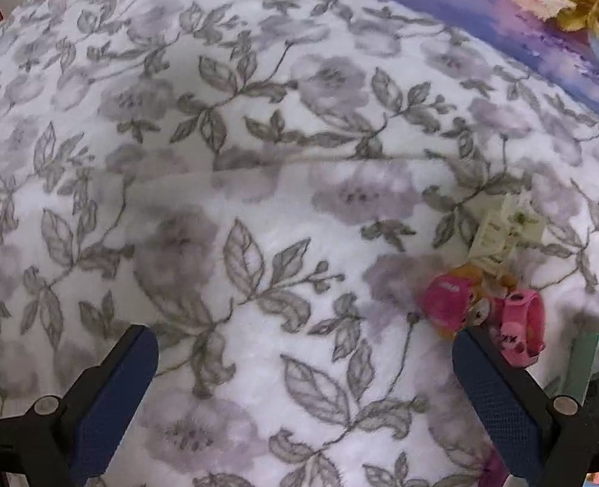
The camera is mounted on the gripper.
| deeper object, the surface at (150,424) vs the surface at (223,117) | the surface at (223,117) |
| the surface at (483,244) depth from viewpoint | 232 millimeters |
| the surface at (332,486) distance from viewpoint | 189 millimeters |
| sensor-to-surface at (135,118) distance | 269 millimeters |
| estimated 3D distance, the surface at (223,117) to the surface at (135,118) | 77 millimeters |
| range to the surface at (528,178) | 249 millimeters |
